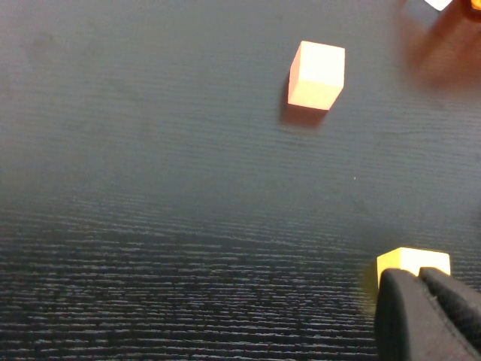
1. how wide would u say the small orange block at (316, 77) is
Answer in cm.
4.9 cm
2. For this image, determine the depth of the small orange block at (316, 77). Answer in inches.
14.4 in
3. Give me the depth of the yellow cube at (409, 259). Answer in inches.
12.7 in
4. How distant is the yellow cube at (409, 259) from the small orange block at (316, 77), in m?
0.158 m
